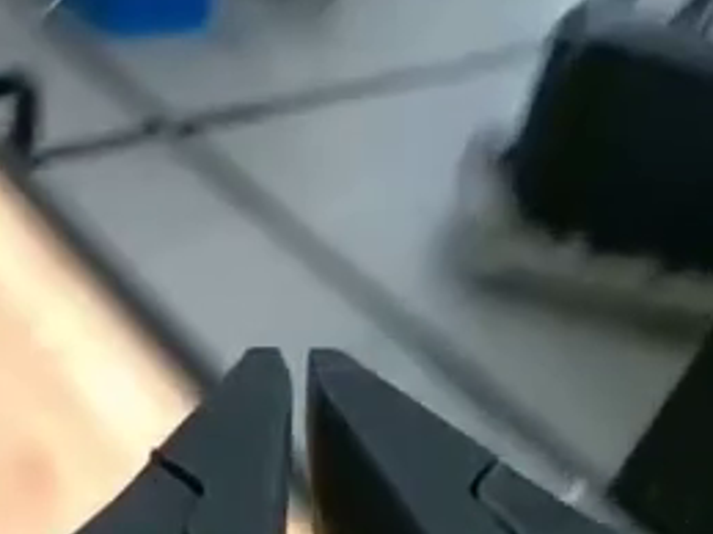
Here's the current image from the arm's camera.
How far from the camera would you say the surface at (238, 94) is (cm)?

About 260.7 cm.

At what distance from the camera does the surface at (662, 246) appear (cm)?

215.5 cm from the camera.

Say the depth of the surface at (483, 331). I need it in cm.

202.1 cm or so.

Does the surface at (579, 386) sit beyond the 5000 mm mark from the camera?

No.

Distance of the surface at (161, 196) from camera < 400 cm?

Yes.

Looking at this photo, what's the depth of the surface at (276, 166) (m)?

It's about 2.351 m away.

